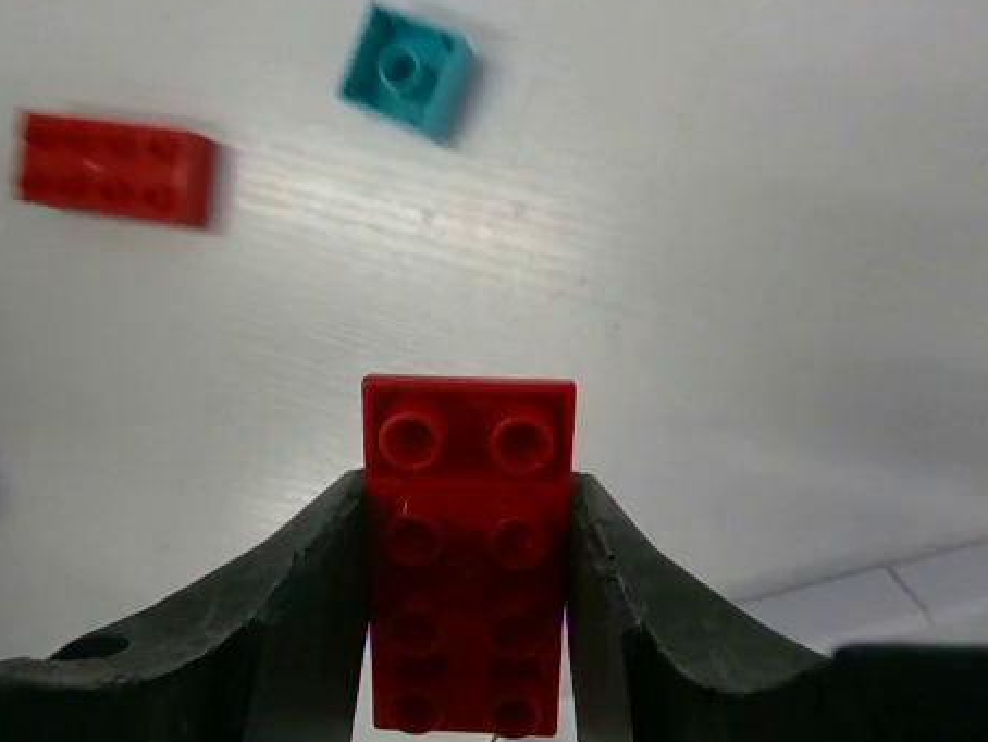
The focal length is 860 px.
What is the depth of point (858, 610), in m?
0.25
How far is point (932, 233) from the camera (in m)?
0.26
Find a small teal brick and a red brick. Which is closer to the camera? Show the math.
Small teal brick: at (412, 70), depth: about 26.7 cm
Red brick: at (466, 468), depth: about 12.9 cm
Compare the depths: 12.9 < 26.7
Closer to the camera: red brick
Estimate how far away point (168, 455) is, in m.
0.31
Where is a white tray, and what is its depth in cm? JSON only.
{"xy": [919, 579], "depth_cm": 25.6}
